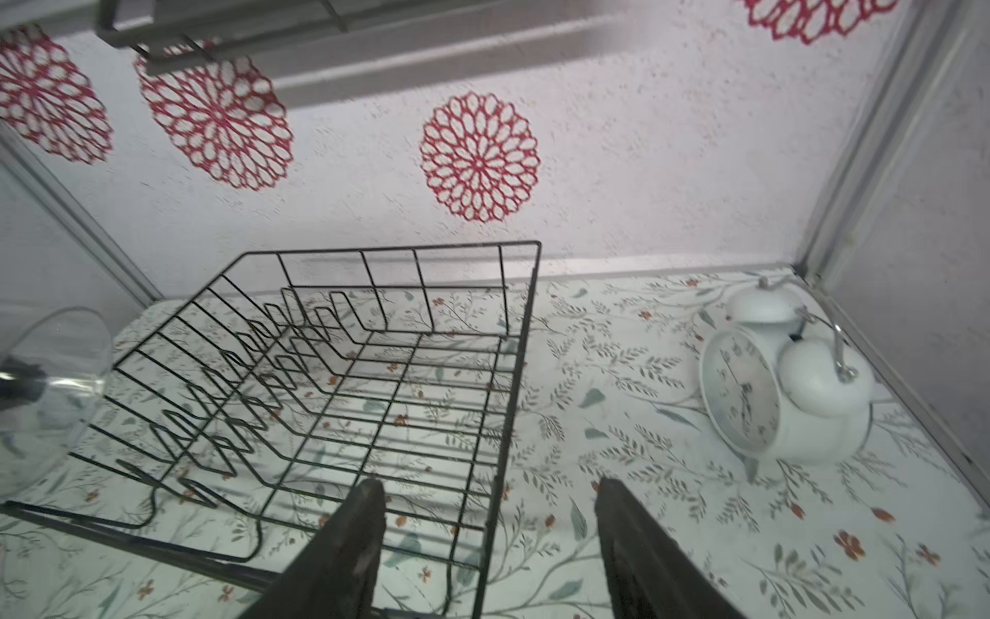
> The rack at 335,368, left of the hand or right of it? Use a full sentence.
With respect to the fingers, the rack at 335,368 is located on the left.
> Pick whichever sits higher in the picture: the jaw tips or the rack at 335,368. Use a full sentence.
In the picture, the rack at 335,368 appears higher than the jaw tips.
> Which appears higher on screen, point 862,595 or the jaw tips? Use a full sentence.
In the shot, the jaw tips appear higher than point 862,595.
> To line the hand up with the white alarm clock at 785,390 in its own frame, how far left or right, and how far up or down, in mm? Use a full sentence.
In the end effector's frame, pointing the fingers straight at the white alarm clock at 785,390 calls for a shift of 208 mm to the right and 74 mm down.
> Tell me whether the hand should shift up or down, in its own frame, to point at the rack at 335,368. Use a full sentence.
For pointing at the rack at 335,368, the required vertical shift in gripper coordinates is down.
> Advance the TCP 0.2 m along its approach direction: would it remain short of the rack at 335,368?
yes
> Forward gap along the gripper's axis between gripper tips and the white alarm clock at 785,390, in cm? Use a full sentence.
Projected onto the approach axis, the distance from the fingertips to the white alarm clock at 785,390 comes to 12.6 cm.
